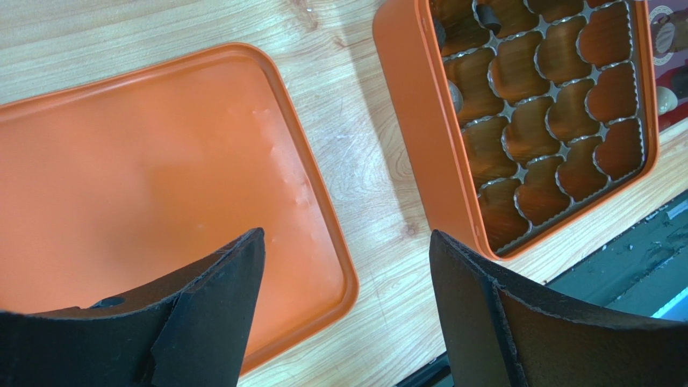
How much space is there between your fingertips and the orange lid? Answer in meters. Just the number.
0.12
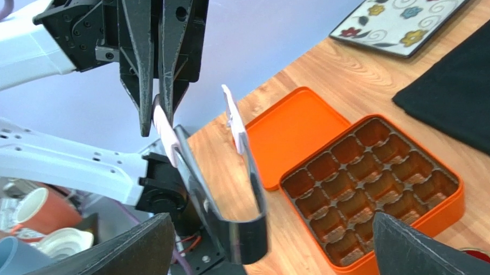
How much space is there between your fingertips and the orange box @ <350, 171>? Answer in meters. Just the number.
0.36
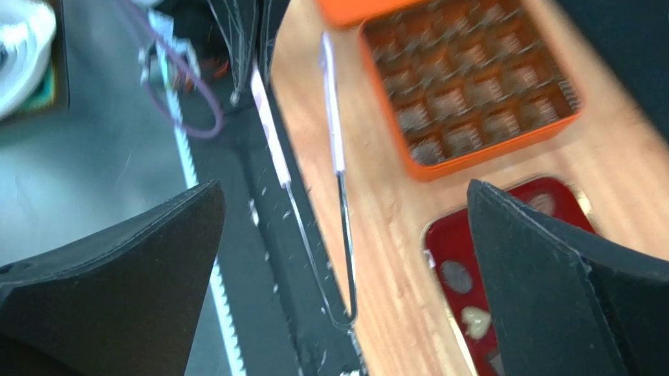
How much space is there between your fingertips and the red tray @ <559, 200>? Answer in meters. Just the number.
0.36
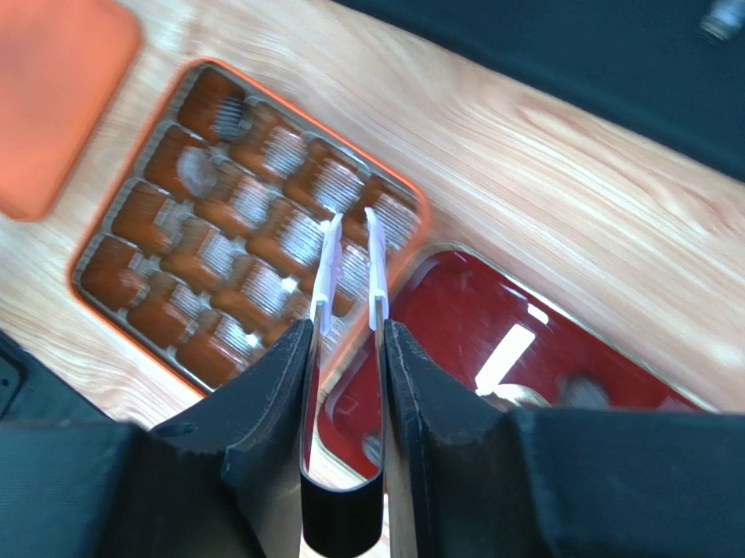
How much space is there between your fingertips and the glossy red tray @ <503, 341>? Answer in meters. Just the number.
0.22
